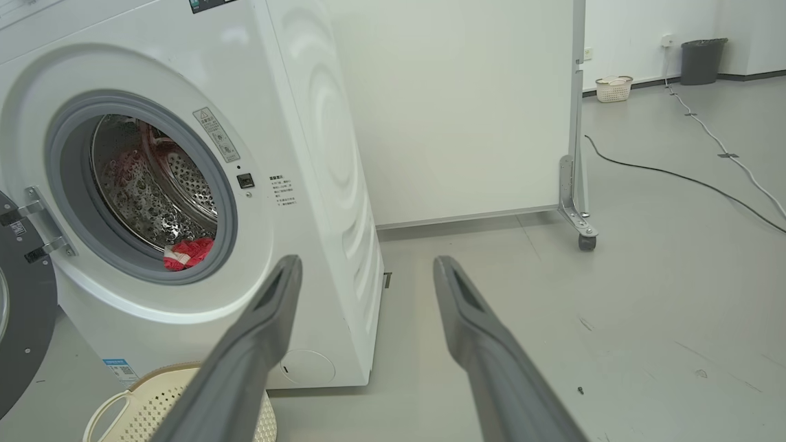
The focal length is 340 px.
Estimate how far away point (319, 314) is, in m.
0.598
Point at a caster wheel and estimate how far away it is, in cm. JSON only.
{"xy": [585, 240], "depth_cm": 94.2}
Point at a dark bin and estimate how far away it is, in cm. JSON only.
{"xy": [701, 51], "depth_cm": 208.6}
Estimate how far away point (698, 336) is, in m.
0.641
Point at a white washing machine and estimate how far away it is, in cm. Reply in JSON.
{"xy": [139, 105], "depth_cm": 46.2}
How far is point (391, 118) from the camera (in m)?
0.991
